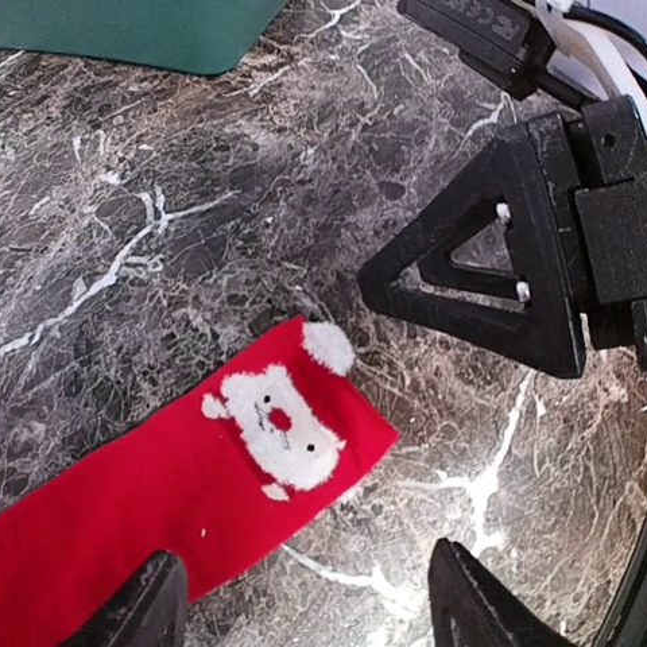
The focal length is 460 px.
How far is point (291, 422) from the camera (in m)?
0.199
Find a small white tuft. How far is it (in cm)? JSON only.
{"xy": [325, 343], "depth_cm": 20.7}
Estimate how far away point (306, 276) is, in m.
0.239
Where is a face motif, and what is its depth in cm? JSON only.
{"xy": [286, 438], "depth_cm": 19.6}
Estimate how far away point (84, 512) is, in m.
0.175
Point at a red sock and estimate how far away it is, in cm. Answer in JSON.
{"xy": [237, 464], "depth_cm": 19.1}
